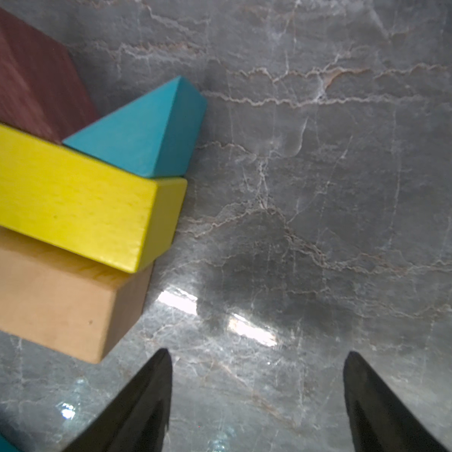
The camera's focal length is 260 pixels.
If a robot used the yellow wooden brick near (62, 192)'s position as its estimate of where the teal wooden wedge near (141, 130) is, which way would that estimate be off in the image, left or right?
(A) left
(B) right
(A) left

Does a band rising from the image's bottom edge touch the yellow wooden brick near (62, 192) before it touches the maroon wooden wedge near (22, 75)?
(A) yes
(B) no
(A) yes

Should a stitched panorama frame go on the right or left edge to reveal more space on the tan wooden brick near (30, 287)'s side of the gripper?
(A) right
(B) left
(B) left

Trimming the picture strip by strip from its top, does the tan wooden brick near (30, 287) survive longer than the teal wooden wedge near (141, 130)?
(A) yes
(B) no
(A) yes

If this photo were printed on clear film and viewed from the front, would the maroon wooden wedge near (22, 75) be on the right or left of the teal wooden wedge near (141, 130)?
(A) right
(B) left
(B) left

